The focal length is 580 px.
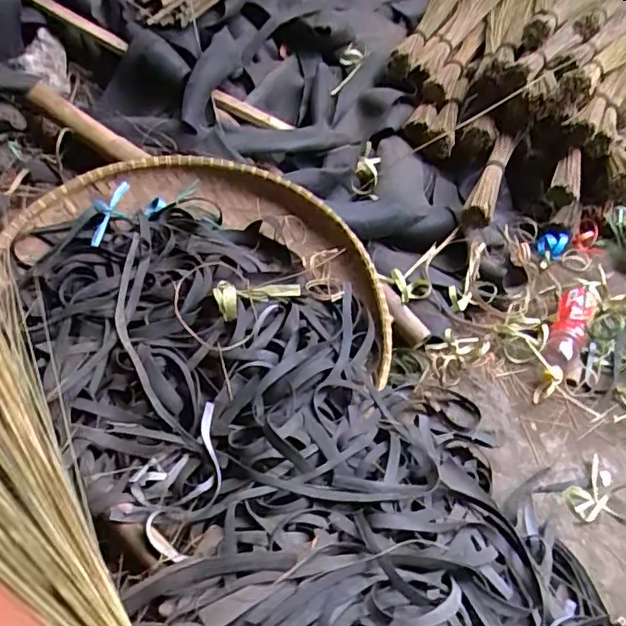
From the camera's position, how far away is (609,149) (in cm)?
107.2

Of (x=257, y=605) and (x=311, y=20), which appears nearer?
(x=257, y=605)

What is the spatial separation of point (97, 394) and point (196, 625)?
0.940 ft

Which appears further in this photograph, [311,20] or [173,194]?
[311,20]

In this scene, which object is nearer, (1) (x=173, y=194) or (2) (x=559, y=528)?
(2) (x=559, y=528)

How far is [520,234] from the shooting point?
1.059 metres

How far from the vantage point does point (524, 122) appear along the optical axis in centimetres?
109.5

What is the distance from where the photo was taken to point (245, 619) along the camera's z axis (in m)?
0.547

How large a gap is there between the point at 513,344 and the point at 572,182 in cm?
32.7

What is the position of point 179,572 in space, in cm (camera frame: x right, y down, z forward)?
(-13.5, 26.3, 58.6)

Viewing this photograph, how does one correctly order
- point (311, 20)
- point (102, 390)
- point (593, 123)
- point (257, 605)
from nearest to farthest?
1. point (257, 605)
2. point (102, 390)
3. point (593, 123)
4. point (311, 20)

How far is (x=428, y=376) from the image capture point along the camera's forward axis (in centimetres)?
86.2

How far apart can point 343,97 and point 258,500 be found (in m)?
0.848

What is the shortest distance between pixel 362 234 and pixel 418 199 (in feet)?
0.474

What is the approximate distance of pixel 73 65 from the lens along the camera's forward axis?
1005mm

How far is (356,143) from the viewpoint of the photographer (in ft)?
3.582

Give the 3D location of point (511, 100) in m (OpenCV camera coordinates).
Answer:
(0.359, -0.384, 1.042)

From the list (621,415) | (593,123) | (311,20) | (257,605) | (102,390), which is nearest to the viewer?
(257,605)

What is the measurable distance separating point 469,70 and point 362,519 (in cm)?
96.9

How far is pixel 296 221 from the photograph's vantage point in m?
0.899

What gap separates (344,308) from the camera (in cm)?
80.2

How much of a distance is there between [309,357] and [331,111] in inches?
24.24

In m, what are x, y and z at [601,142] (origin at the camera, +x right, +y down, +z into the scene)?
(0.526, -0.311, 1.052)
